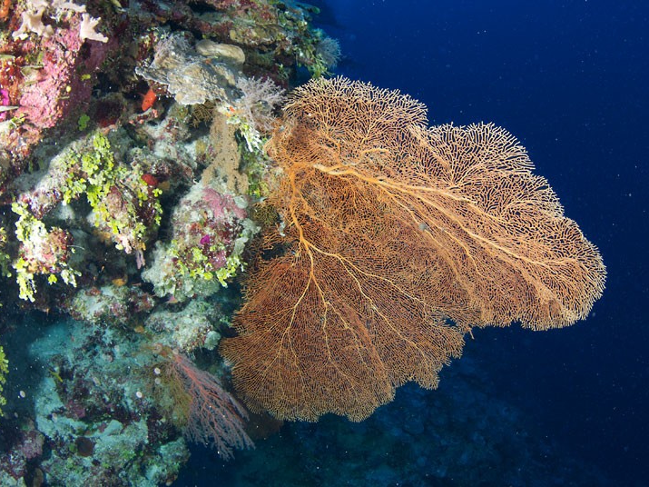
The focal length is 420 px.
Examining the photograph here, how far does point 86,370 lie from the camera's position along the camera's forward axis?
555 cm

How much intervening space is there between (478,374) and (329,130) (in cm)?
1461

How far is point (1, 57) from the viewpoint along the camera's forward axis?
2.81 meters

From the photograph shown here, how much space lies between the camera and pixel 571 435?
18.1 m

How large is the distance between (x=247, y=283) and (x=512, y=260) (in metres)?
3.02

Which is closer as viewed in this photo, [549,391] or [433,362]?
[433,362]

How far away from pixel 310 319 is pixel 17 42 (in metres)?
3.86

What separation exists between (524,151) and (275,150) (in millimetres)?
2493

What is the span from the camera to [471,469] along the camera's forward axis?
11669mm

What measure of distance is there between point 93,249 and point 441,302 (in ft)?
13.4

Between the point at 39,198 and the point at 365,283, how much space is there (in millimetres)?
3481

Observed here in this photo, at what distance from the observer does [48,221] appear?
367 centimetres

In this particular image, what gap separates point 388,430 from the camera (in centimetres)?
1132

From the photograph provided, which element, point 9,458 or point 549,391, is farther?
point 549,391

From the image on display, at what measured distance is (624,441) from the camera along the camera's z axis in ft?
68.6

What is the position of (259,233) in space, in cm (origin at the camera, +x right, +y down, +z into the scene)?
(-74, -11, 465)

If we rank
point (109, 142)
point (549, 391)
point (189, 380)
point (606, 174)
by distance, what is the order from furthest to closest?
point (606, 174) > point (549, 391) > point (189, 380) > point (109, 142)

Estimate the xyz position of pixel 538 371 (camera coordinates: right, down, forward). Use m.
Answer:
(10.37, 6.19, 20.68)

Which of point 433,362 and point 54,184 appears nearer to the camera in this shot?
point 54,184

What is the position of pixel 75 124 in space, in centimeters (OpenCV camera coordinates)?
(-215, -103, 349)

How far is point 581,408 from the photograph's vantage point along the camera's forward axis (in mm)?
21102

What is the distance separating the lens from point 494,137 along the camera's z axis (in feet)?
13.9

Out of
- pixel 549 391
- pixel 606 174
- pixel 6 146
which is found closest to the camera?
pixel 6 146
